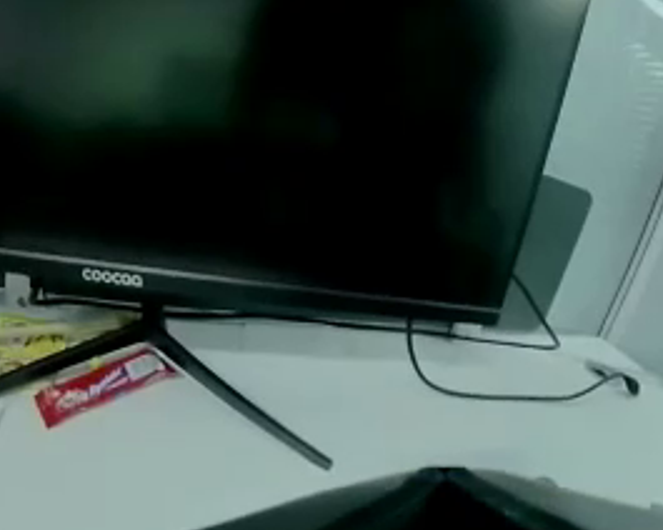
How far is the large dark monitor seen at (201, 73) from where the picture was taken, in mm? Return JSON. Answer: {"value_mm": 232}
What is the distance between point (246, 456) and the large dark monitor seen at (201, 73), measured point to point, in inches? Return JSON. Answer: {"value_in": 11}
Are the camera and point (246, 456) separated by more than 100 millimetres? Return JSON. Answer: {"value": true}
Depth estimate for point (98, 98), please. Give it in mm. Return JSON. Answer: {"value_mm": 229}
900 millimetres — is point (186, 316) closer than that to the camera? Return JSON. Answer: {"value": true}
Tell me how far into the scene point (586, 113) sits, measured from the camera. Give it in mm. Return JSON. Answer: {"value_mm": 463}
